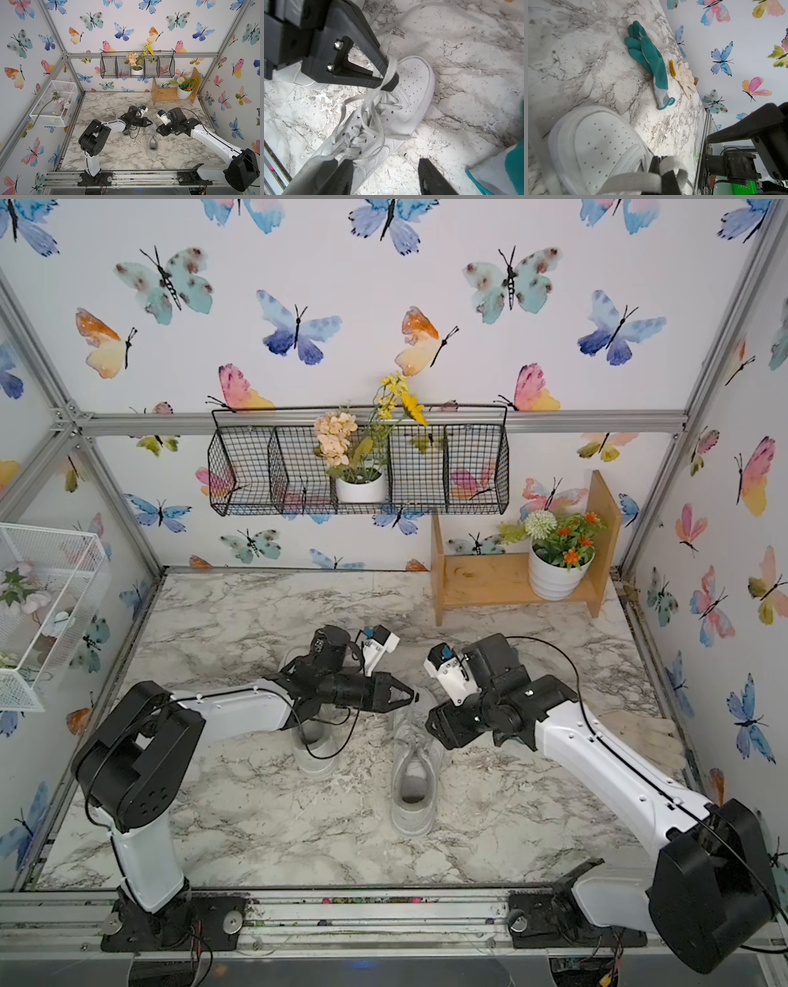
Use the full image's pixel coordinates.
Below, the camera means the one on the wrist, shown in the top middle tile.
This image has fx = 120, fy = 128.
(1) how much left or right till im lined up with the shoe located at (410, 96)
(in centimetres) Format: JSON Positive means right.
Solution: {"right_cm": 4.0}
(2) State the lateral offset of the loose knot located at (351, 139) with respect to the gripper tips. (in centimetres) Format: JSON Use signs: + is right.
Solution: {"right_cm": -3.7}
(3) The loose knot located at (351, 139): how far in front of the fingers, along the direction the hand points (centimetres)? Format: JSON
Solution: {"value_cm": 4.2}
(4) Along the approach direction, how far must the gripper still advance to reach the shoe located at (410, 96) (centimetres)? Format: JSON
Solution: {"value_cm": 9.6}
